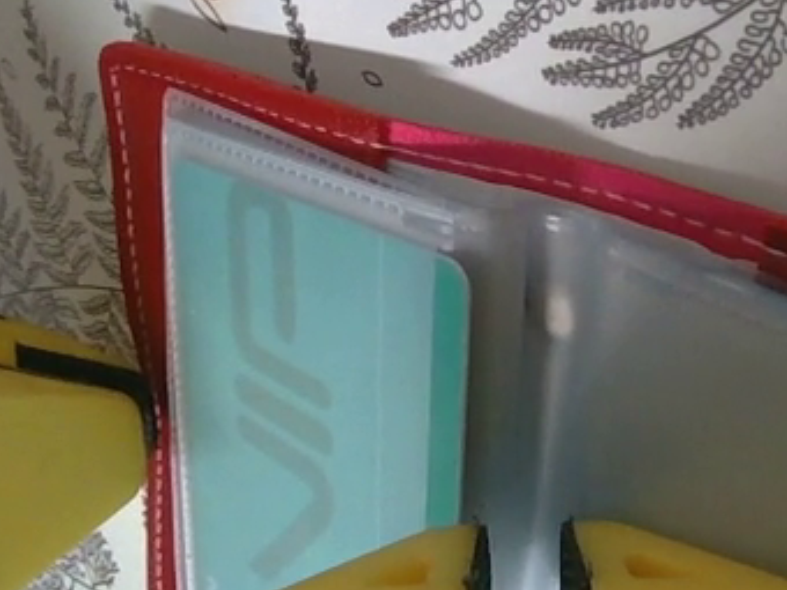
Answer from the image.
Operator: Which direction, right or left, takes the gripper closer to the teal credit card at pixel (315, 322)?
Robot: left
Operator: Quick question: up or down in the image to get the gripper away from the teal credit card at pixel (315, 322)?
Robot: down
